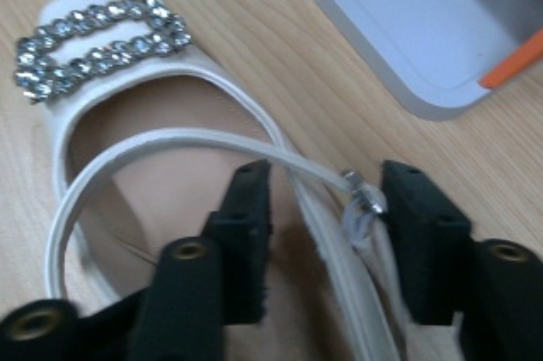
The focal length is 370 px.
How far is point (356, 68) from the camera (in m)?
0.18
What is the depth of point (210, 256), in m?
0.07
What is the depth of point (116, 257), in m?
0.13
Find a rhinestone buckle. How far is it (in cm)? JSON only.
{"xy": [50, 79], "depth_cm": 12.3}
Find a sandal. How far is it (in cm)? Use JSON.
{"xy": [140, 99], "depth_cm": 15.8}
